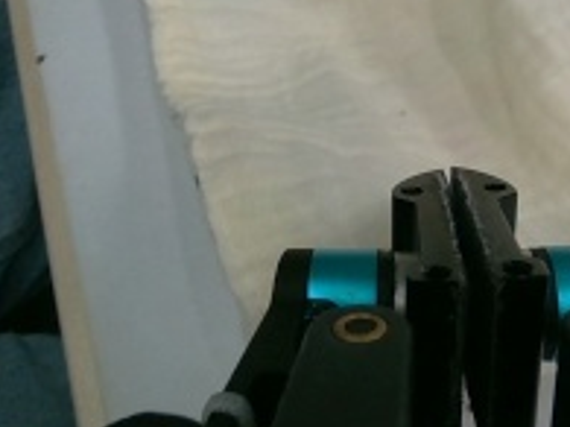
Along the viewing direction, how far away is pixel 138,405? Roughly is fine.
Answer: around 0.15 meters
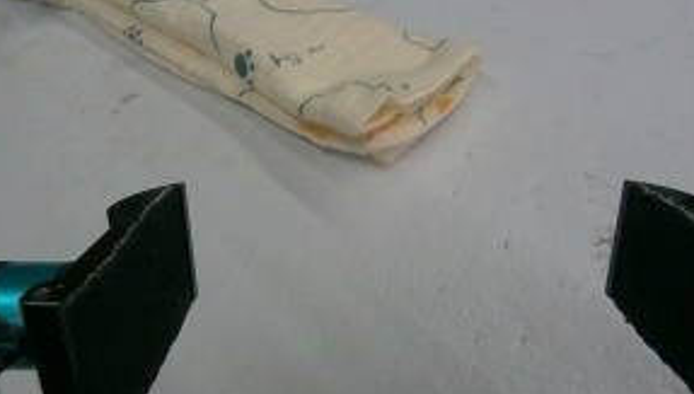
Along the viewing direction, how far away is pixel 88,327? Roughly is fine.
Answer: around 0.07 meters
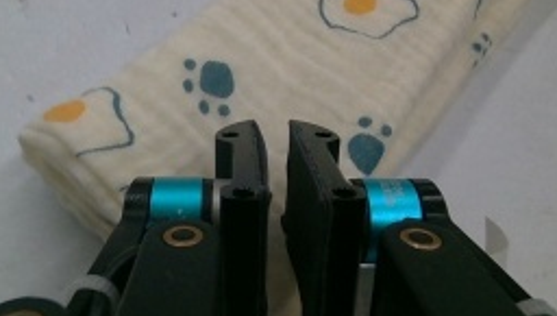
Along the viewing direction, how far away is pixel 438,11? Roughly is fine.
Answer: around 0.15 meters
